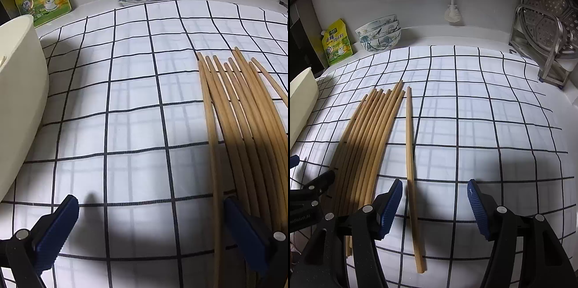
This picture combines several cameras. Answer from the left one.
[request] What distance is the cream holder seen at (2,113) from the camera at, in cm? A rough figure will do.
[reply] 10 centimeters
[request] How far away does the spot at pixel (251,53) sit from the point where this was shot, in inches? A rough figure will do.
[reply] 7 inches
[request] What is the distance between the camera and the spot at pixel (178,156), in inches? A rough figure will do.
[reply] 5 inches
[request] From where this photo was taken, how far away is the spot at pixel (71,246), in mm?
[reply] 110 millimeters
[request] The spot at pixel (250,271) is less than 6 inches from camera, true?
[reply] yes
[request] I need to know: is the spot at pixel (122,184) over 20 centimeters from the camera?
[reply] no
